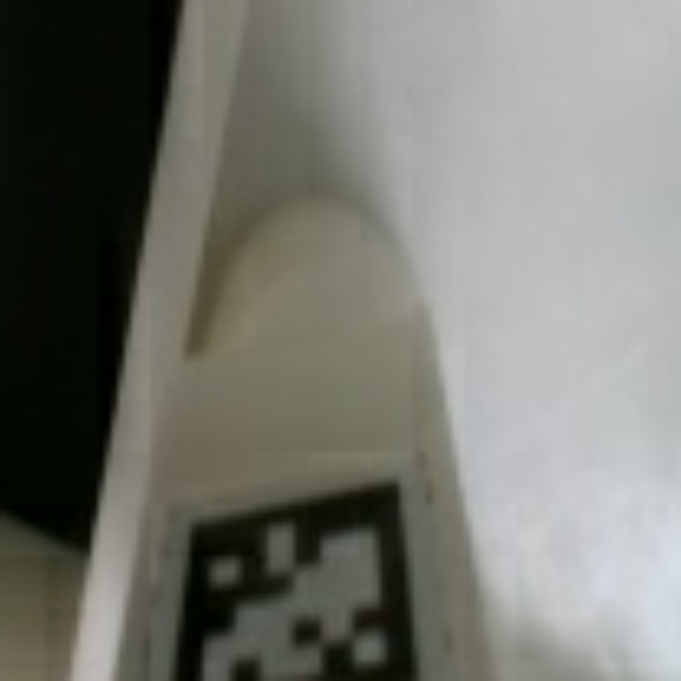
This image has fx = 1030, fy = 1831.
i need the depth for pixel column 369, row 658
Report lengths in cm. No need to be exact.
8 centimetres
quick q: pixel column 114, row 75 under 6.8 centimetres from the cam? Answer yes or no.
no
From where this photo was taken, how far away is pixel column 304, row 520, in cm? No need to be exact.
9 centimetres
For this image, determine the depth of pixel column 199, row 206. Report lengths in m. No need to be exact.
0.13 metres
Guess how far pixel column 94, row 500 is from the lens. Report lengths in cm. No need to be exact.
15 centimetres
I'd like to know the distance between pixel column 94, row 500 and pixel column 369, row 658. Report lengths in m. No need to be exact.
0.08 metres
